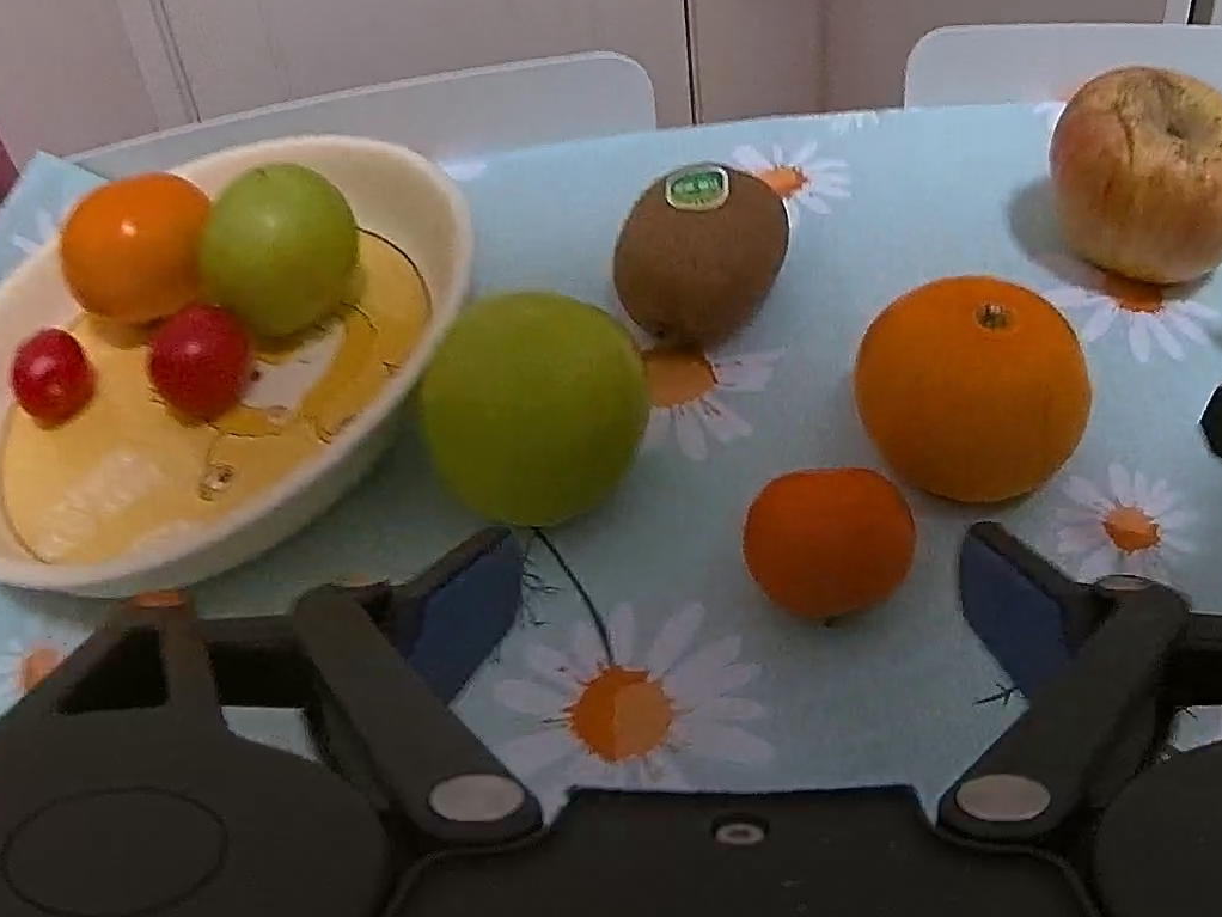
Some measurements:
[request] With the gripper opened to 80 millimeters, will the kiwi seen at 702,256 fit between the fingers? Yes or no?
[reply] yes
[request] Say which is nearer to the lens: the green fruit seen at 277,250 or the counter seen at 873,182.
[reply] It's the green fruit.
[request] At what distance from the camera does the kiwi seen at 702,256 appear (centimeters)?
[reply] The depth is 24.4 centimeters.
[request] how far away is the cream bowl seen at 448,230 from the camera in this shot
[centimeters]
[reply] Around 25.3 centimeters.
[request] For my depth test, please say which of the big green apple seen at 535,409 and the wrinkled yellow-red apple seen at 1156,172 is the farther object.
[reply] I think the wrinkled yellow-red apple.
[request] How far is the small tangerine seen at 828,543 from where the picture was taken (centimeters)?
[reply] Roughly 17.4 centimeters.
